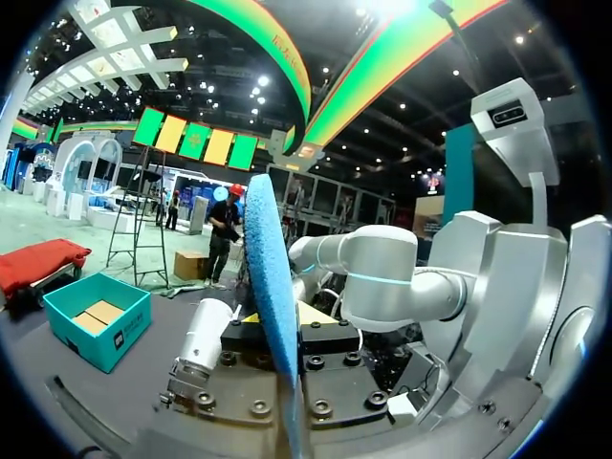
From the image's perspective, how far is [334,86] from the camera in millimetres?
3910

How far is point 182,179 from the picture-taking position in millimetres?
6465

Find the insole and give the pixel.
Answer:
(268, 287)

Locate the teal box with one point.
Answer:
(96, 324)

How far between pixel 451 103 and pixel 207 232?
28.463 feet

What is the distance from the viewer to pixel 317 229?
8.052 feet

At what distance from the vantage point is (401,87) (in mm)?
3641

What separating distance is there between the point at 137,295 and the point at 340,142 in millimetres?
7610

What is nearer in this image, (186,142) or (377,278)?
(377,278)

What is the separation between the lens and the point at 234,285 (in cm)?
343.9

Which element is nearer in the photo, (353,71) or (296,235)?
(296,235)

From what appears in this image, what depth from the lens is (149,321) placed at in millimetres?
573

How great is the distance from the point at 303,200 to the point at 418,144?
18.956 feet

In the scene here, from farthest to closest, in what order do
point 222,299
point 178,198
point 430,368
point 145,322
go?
point 178,198 → point 222,299 → point 430,368 → point 145,322

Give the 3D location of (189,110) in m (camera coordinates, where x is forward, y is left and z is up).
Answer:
(5.887, 4.153, 4.491)

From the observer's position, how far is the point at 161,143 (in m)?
5.616

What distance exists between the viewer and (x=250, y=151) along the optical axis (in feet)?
22.703

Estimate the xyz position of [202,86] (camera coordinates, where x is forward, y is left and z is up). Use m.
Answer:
(4.730, 3.104, 4.551)

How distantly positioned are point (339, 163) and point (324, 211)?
5590 mm
